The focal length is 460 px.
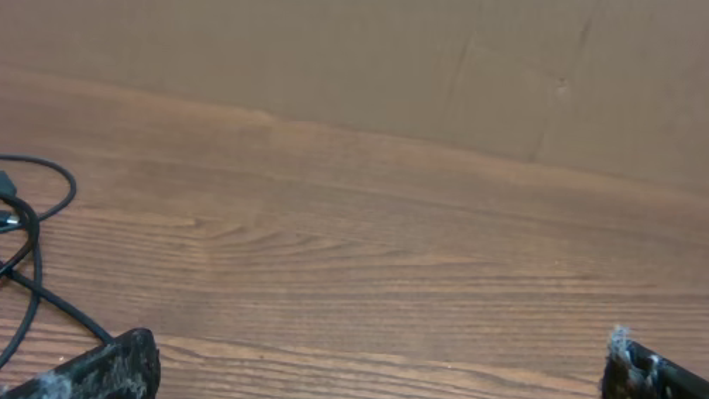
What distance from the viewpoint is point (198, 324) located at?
300 millimetres

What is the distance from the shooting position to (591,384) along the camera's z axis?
31.1cm

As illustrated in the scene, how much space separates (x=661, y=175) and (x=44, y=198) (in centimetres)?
76.3

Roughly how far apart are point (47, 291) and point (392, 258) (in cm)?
24.3

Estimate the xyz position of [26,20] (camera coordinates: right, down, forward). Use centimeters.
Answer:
(-37.7, -20.7, 55.0)

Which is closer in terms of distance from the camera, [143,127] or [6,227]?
[6,227]

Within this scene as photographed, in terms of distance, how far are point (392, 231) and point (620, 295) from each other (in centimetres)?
21.9

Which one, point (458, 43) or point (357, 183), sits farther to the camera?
point (458, 43)

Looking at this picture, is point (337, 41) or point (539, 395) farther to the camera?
point (337, 41)

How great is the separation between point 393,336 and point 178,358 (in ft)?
0.453

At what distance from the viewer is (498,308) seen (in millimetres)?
363

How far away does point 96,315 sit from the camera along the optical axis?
0.964 feet

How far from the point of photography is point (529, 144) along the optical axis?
24.76 inches

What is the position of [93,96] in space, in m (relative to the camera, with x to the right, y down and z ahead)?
(-0.303, -0.120, 0.554)

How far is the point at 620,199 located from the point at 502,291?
0.316 m

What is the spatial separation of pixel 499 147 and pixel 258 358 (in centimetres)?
46.6

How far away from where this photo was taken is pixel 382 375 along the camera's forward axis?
0.290 meters

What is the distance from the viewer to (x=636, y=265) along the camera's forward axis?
0.453 meters

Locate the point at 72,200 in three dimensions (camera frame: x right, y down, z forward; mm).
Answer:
(-226, 1, 383)

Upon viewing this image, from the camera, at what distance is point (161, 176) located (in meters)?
0.436

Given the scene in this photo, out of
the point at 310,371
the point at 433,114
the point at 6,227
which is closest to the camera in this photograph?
the point at 310,371

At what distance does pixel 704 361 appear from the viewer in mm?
350

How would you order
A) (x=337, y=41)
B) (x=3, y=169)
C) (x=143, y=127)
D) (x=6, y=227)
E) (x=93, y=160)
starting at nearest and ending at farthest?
(x=6, y=227)
(x=3, y=169)
(x=93, y=160)
(x=143, y=127)
(x=337, y=41)
